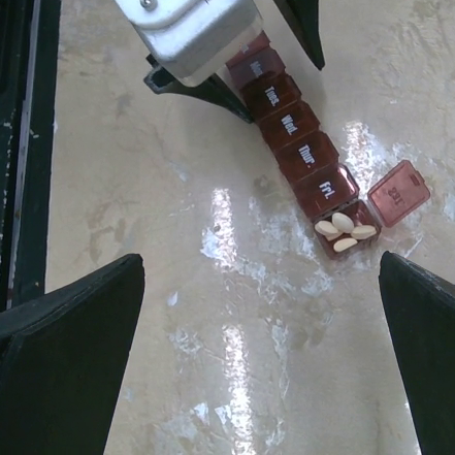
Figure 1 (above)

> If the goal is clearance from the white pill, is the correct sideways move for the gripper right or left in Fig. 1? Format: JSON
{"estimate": "left"}
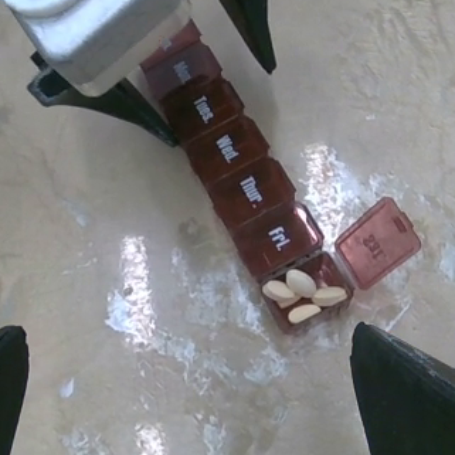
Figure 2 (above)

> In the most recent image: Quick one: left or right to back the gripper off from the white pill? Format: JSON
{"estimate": "left"}
